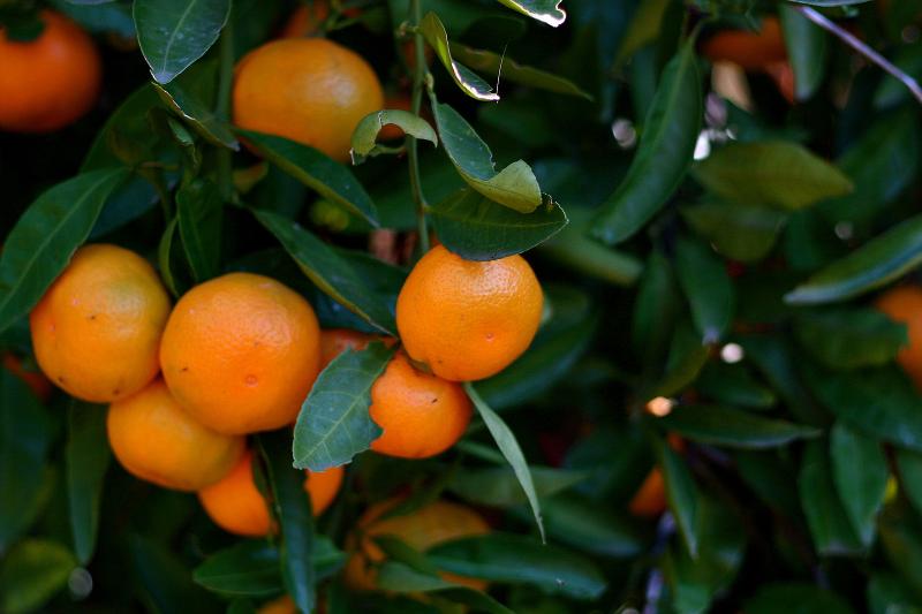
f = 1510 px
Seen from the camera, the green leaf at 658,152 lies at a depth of 63.0 cm.
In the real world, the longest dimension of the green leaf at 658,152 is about 8.9 cm.
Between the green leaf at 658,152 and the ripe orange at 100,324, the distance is 23.7 cm.
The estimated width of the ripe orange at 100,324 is 6.0 cm.
